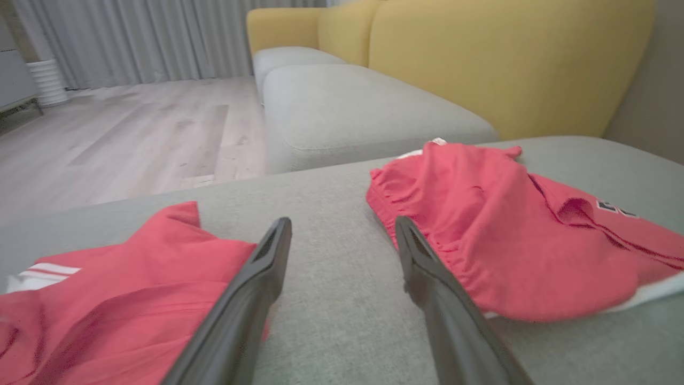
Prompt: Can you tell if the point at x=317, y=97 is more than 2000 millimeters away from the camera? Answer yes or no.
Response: no

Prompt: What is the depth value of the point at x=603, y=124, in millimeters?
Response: about 685 millimeters

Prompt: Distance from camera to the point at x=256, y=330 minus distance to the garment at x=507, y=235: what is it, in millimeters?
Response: about -136 millimeters

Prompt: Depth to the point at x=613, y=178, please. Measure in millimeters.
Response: about 337 millimeters

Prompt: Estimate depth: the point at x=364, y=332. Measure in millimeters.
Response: about 167 millimeters

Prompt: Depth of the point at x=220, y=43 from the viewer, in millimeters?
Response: about 2868 millimeters

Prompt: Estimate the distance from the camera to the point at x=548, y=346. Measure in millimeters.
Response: about 160 millimeters

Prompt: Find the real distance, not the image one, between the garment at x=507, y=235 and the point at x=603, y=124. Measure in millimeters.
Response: about 798 millimeters

